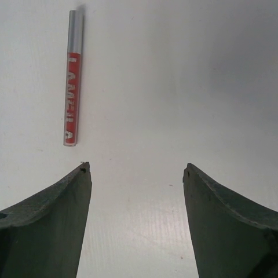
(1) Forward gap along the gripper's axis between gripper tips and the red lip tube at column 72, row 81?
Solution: About 12.1 centimeters
